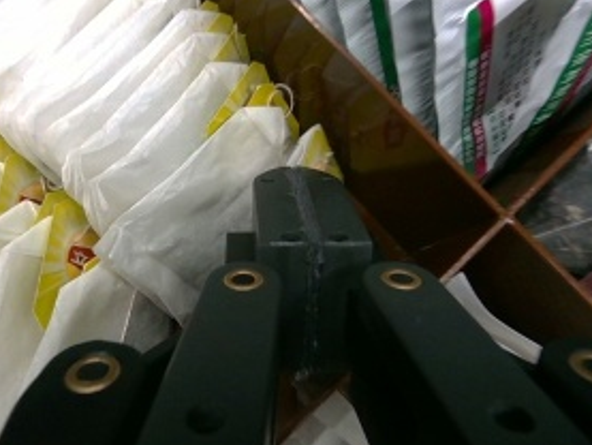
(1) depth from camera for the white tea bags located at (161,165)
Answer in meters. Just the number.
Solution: 0.104
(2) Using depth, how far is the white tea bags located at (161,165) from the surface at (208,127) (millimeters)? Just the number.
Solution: 15
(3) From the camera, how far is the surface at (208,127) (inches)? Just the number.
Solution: 4.3
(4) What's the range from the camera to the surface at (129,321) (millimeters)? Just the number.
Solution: 108
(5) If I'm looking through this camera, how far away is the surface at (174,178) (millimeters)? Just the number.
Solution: 104
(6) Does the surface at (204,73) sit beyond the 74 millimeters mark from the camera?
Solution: yes
